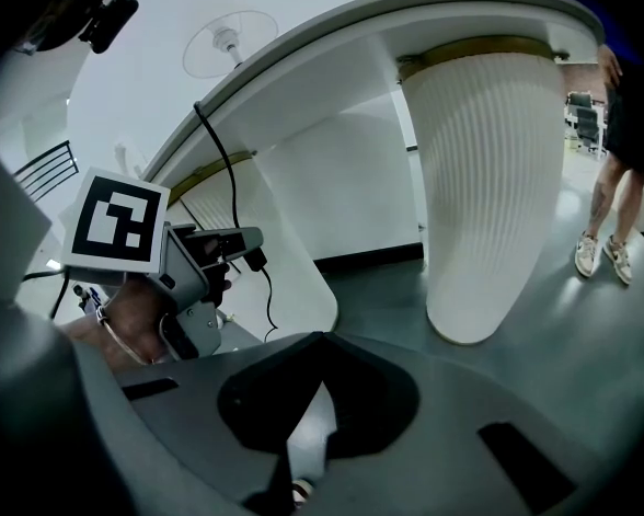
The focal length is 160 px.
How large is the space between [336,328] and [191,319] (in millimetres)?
667

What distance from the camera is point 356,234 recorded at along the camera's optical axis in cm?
80.6

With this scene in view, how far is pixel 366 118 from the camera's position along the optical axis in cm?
46.8

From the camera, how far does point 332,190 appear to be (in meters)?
0.682

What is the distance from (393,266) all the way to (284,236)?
2.016 feet

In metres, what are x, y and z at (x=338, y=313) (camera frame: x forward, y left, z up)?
(0.755, -0.080, -0.263)

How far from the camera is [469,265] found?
270 millimetres

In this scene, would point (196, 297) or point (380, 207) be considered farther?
point (380, 207)

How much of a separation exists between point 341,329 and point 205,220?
2.102ft

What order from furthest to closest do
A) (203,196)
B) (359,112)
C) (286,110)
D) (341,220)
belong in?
(341,220) > (359,112) > (203,196) > (286,110)

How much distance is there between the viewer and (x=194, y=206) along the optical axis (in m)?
0.295

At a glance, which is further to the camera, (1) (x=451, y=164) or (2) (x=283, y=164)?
(2) (x=283, y=164)

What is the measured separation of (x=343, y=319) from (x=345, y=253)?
0.352 meters

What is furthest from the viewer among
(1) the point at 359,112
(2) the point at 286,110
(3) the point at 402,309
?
(3) the point at 402,309

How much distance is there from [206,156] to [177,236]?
22.3 centimetres

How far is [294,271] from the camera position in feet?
1.727

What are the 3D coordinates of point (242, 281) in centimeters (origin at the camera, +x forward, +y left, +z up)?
(41.1, 20.9, -6.2)

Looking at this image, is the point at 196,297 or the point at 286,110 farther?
the point at 286,110

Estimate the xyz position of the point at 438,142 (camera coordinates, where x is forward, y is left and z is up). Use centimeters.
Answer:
(18.8, -17.7, 17.3)

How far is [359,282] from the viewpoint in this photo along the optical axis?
856mm

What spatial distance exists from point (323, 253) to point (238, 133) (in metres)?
0.761

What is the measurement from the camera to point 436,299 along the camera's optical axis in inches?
17.40

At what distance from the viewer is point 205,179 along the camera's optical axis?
0.970ft
